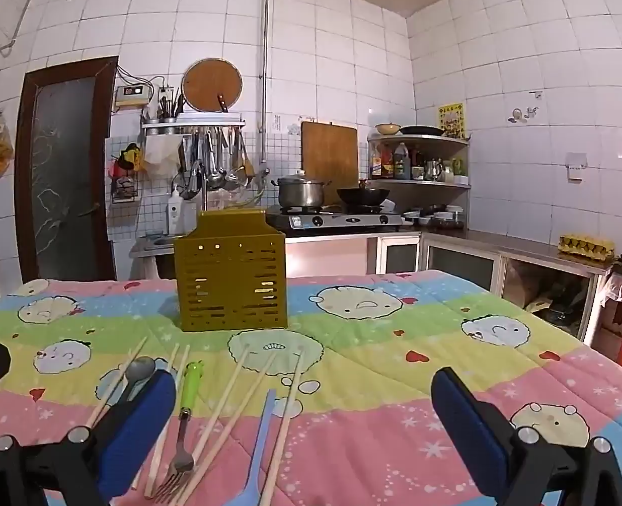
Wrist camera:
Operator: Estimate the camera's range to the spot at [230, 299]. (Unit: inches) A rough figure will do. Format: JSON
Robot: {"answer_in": 16}
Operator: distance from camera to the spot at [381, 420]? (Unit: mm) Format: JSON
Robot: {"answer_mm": 224}
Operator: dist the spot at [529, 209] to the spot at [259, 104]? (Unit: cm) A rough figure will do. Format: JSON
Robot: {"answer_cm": 181}
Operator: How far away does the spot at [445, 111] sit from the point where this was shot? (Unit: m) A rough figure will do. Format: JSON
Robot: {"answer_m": 2.09}
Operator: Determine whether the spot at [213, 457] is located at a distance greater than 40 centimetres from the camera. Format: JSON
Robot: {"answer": false}
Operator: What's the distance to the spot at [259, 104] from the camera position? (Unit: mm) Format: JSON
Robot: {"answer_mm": 1772}
